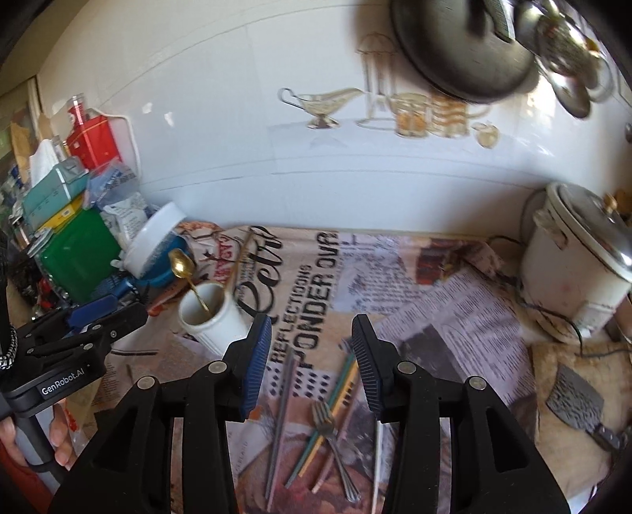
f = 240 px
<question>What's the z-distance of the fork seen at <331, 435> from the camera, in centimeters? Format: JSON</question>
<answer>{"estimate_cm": 25.4}</answer>
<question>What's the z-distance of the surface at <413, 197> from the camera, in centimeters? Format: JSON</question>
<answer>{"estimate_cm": 40.4}</answer>
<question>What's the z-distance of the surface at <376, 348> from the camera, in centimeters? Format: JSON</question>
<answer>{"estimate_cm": 8.9}</answer>
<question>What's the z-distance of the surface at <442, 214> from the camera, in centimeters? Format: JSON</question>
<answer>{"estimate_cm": 41.1}</answer>
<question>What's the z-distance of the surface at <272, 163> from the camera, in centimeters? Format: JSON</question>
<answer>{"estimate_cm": 42.1}</answer>
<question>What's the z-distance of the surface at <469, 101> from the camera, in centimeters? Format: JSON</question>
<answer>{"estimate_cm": 25.0}</answer>
